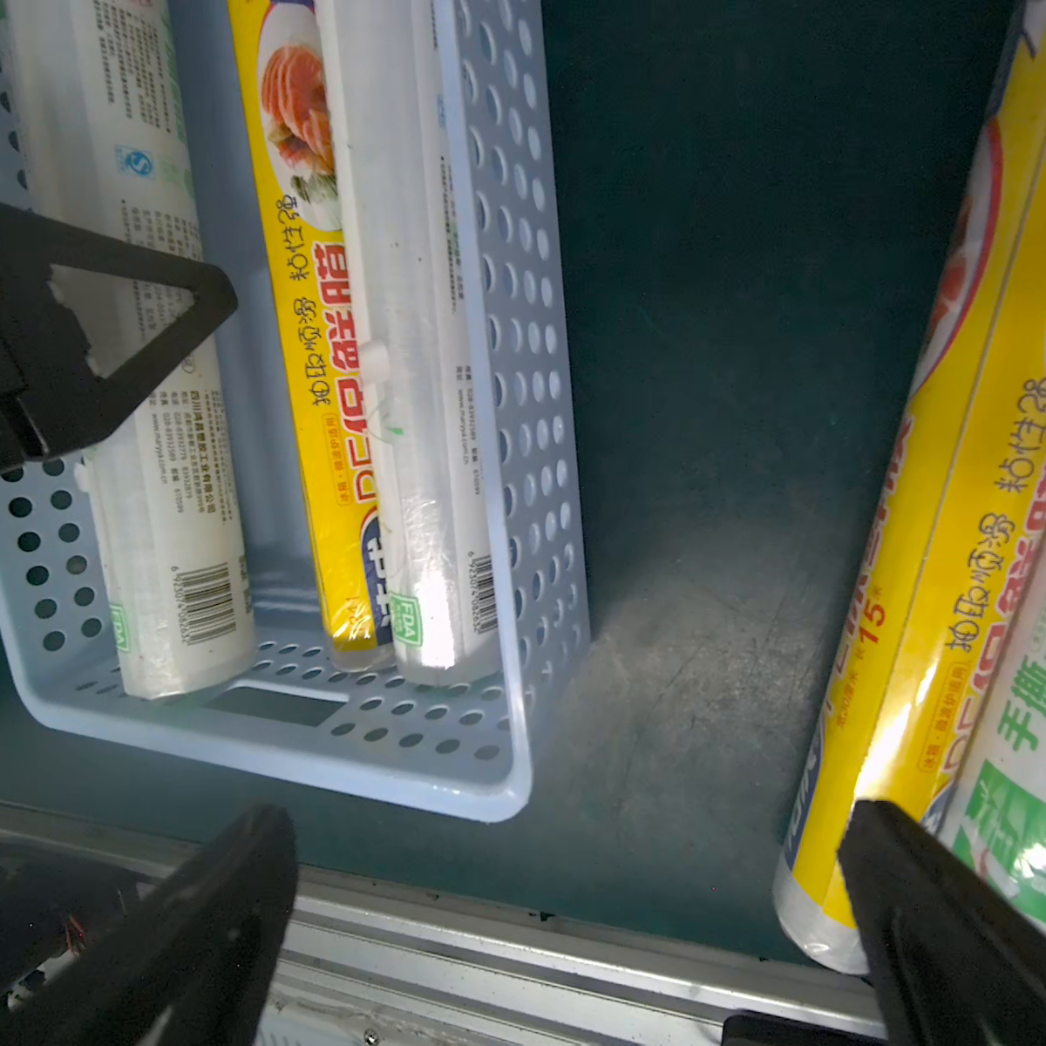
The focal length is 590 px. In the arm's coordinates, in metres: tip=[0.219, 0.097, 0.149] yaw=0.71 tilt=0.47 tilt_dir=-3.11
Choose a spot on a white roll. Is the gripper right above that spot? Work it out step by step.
White roll: pixel (90, 56)
Where the gripper would land: (704, 593)
Error right in the picture ≈ -0.200 m
Error up in the picture ≈ 0.173 m
Picture right, in the arm's axes = (cos(yaw), sin(yaw)) = (cos(0.71), sin(0.71)) = (0.758, 0.652)
Picture up, in the arm's axes = (-sin(yaw), cos(yaw)) = (-0.652, 0.758)
Move = error right × picture right + error up × picture up = -0.200 × (0.758, 0.652) + 0.173 × (-0.652, 0.758) = (-0.264, 0.001) m
Target = tip + move = (0.219, 0.097) + (-0.264, 0.001) = (-0.045, 0.098) m
Distance to move = √((-0.264)² + 0.001²) = 0.264 m
Lined up (within 0.02 m)? 0.264 ≥ 0.02, so no
